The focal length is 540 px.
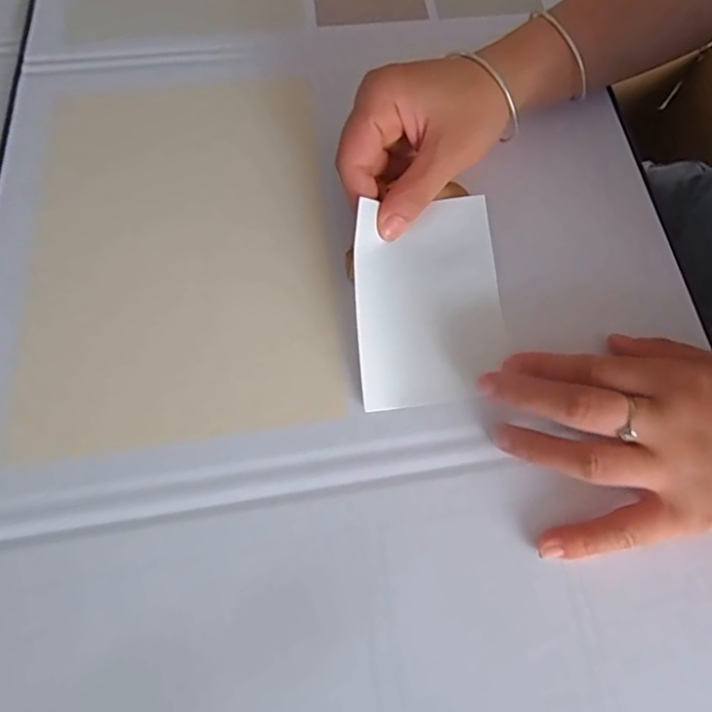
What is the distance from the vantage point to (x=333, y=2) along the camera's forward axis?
0.456 m

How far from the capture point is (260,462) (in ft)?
0.897

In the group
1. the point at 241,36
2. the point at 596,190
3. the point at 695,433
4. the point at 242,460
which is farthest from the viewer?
the point at 241,36

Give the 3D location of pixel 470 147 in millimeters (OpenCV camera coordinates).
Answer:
(61, -110, 271)

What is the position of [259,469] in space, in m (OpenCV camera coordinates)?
(-0.044, 0.052, 0.272)

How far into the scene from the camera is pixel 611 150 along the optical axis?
32.6cm

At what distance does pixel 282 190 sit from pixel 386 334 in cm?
12.4

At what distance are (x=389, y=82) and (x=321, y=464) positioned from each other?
0.642 feet

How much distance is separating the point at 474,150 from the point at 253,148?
0.150 m

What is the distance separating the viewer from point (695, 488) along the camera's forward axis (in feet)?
0.738

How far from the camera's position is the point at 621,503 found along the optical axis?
24.6 centimetres

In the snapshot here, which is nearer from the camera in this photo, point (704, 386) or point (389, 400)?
point (704, 386)

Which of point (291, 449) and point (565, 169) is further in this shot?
point (565, 169)

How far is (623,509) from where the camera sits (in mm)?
242

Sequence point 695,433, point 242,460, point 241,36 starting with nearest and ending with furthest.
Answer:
1. point 695,433
2. point 242,460
3. point 241,36

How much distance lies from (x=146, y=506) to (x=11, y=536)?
0.056 m

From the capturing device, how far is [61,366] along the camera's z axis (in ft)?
0.962

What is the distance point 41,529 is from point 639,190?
1.220ft

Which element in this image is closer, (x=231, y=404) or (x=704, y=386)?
(x=704, y=386)

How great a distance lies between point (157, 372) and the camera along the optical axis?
0.294 metres

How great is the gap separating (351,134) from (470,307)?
109 mm

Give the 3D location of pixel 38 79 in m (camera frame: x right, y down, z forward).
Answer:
(-0.199, -0.178, 0.356)

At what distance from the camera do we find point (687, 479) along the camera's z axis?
225mm
